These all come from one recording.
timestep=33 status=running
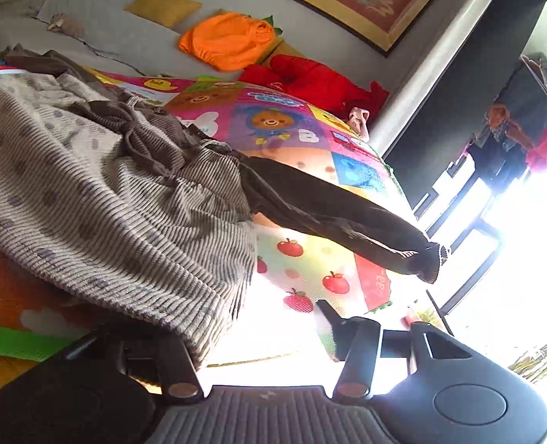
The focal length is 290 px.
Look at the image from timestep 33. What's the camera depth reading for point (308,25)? ~47.4 in
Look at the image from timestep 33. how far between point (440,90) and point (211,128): ~34.5 in
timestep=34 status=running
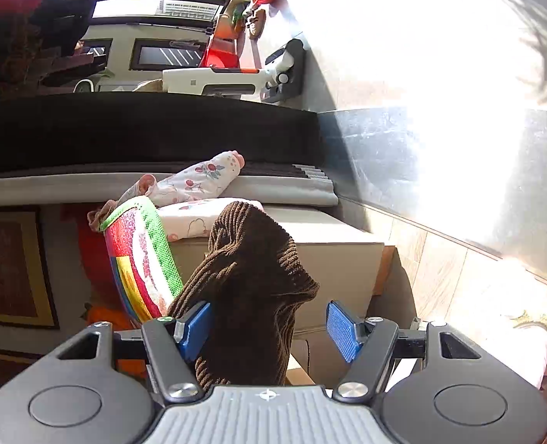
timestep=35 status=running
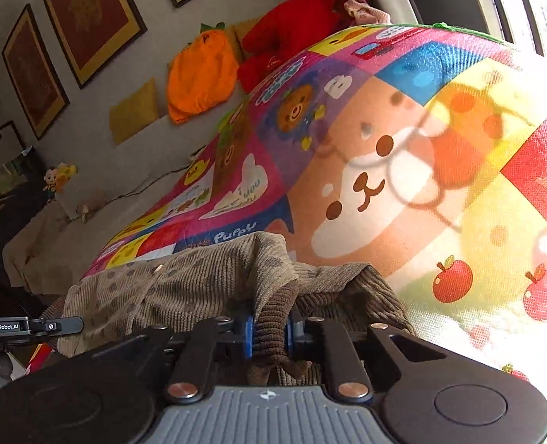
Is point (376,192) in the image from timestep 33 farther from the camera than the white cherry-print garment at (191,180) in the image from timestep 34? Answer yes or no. no
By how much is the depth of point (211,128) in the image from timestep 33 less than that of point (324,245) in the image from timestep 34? 6.1 in
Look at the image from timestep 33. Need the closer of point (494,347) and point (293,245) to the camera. point (293,245)
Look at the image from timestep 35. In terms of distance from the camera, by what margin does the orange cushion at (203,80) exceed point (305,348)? ~37.5 in
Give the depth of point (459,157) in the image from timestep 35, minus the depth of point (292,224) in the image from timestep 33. -5.3 in
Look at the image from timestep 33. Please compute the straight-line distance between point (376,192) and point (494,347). ~85.0 in
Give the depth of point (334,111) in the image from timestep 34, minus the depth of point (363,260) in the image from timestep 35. 33.7 in
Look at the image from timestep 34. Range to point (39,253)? ~41.5 in
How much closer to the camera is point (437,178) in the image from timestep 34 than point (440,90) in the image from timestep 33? 8.3 in
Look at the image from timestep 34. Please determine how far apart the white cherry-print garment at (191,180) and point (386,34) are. ~31.6 in
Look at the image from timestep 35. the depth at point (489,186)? ~6.0 in
